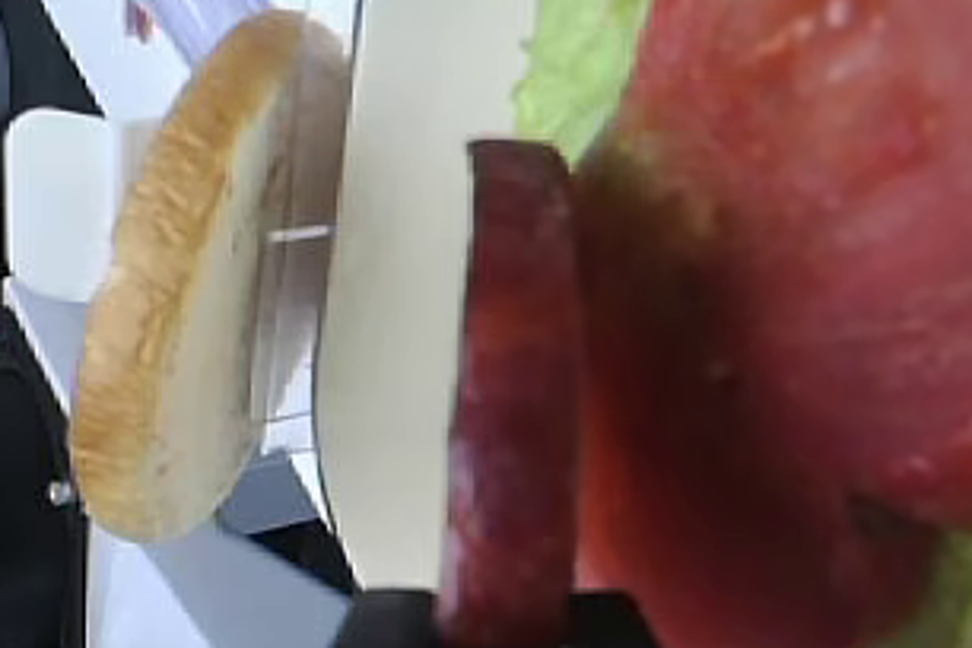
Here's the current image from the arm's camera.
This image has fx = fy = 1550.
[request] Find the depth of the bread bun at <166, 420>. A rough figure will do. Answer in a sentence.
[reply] It's 22 cm away.
